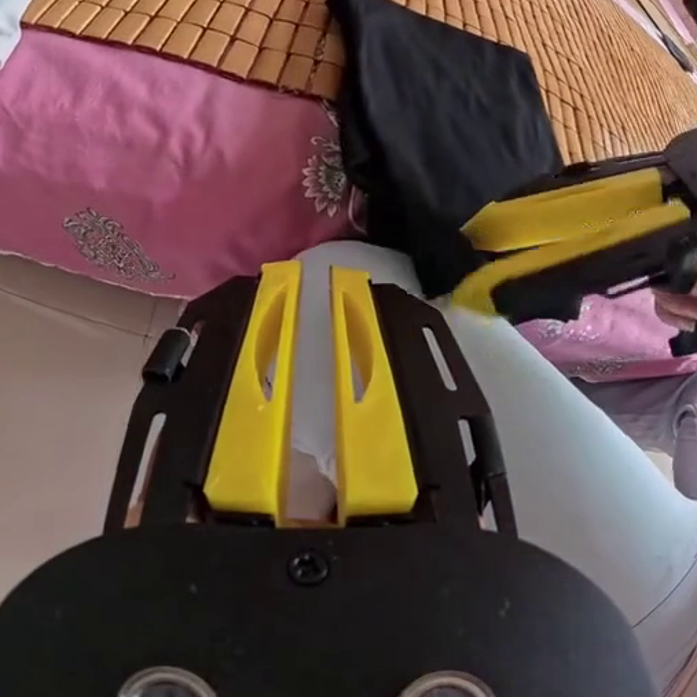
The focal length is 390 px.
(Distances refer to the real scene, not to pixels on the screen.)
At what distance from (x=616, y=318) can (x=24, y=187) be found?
63.1cm

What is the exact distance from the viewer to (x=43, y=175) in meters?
0.230

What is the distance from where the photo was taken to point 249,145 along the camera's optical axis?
9.88 inches

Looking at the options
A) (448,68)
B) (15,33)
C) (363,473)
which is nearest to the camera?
(363,473)

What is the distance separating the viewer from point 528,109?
1.113 ft

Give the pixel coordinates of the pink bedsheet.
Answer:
(72,140)

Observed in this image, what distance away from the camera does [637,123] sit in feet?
1.604

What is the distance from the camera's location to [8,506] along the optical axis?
1.840 feet

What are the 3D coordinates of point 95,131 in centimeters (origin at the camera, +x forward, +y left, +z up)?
(21.7, 19.0, 15.3)

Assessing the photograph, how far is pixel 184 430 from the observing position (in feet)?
0.241

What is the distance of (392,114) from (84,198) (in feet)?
0.884

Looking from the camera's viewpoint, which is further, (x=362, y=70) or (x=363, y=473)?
(x=362, y=70)

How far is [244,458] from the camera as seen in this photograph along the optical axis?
0.072 meters

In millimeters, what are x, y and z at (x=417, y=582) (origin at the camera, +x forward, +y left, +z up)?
(53, -10, -35)

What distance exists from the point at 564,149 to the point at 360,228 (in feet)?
0.961

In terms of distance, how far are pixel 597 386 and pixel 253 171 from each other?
0.834 meters

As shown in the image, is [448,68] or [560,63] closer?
[448,68]

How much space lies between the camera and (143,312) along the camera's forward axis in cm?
69.6
